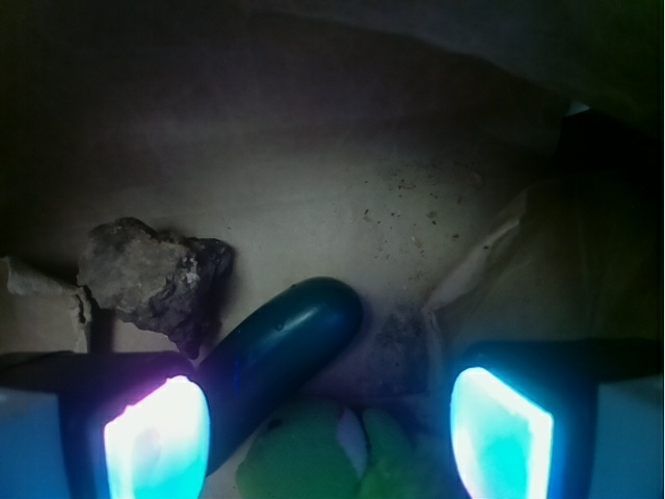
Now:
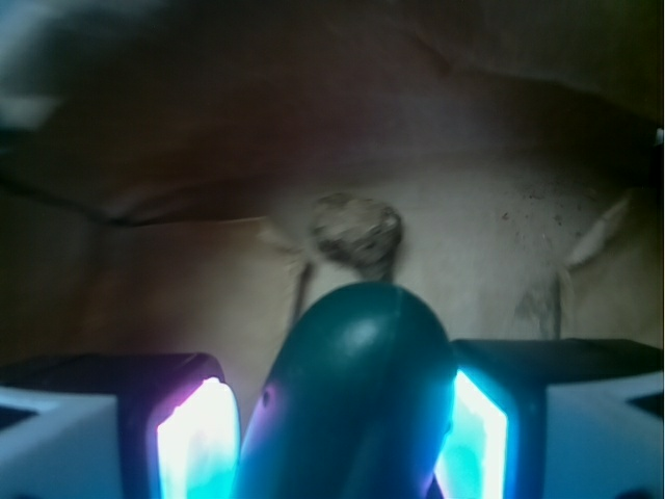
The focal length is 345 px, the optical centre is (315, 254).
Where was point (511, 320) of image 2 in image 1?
[372, 350]
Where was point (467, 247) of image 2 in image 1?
[316, 260]
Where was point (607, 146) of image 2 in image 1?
[502, 115]
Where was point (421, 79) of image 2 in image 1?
[205, 21]
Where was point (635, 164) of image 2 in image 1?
[538, 141]
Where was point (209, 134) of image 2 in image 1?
out of view
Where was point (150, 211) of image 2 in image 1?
out of view
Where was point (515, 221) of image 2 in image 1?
[378, 222]
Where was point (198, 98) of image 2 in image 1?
out of view
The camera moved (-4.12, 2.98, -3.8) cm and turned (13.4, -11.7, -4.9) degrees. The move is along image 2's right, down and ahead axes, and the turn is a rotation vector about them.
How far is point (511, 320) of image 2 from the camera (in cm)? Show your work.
In image 1: (372, 350)
Lens distortion: small
With the camera's turn undone = (372, 350) rotated by (-13.4, 11.7, 4.9) degrees = (445, 463)
Shift in y = 463 - 320 = 143 px
Pixels from centre = 463 - 254 = 209 px
Depth = (focal length * move down - pixels from centre * move ahead) / shift = (345 * 2.98 - 209 * (-3.8)) / 143 = (1028.1 - (-794.2)) / 143 = 1822.3 / 143 = 12.7 cm
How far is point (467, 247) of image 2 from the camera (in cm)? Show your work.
In image 1: (316, 260)
Lens distortion: small
With the camera's turn undone = (316, 260) rotated by (-13.4, 11.7, 4.9) degrees = (385, 347)
Shift in y = 347 - 247 = 100 px
Pixels from centre = 347 - 254 = 93 px
Depth = (focal length * move down - pixels from centre * move ahead) / shift = (345 * 2.98 - 93 * (-3.8)) / 100 = (1028.1 - (-353.4)) / 100 = 1381.5 / 100 = 13.8 cm
